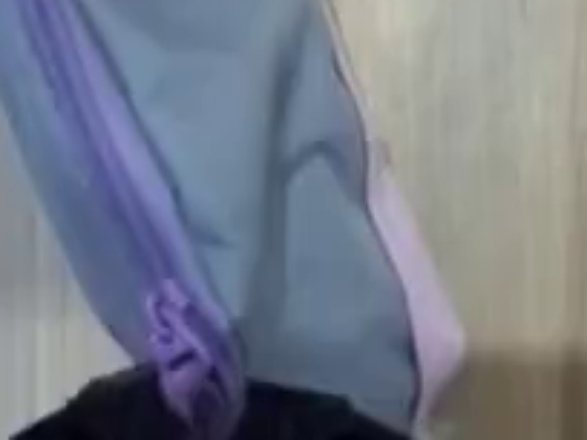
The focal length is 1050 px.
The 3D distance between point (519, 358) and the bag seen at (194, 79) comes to 12 cm.
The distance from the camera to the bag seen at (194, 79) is 21 cm.
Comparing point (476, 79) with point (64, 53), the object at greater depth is point (476, 79).
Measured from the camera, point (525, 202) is 28 cm away.
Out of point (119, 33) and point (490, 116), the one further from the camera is point (490, 116).
